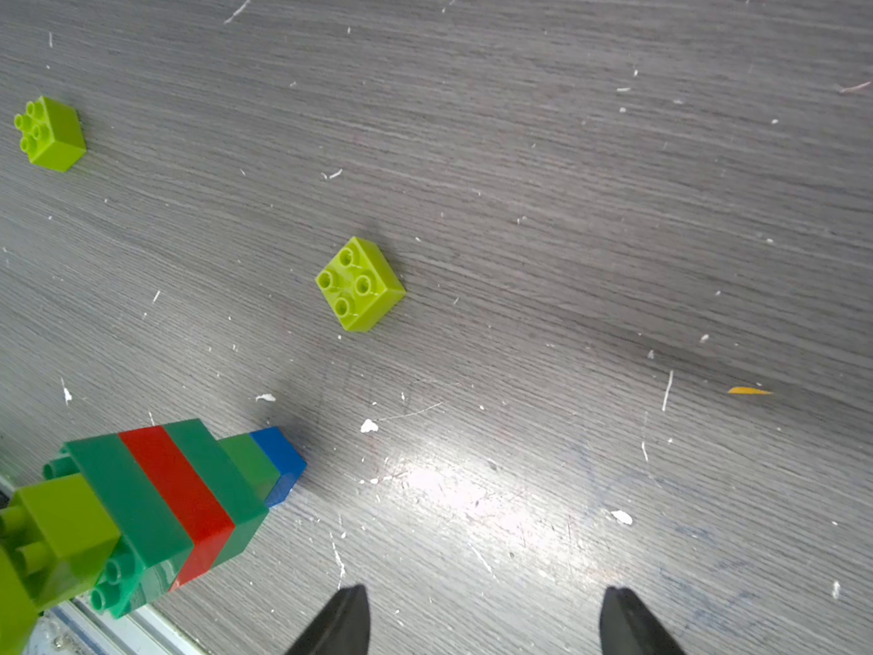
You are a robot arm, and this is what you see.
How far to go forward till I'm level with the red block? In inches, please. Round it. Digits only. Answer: 3
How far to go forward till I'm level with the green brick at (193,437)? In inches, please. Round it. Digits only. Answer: 4
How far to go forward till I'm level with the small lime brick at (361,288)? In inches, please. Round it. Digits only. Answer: 6
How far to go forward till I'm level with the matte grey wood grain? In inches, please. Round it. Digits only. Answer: 4
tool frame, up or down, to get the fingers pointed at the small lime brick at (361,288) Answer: up
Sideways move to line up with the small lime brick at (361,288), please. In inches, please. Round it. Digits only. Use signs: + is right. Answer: -3
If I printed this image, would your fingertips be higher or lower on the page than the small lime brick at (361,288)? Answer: lower
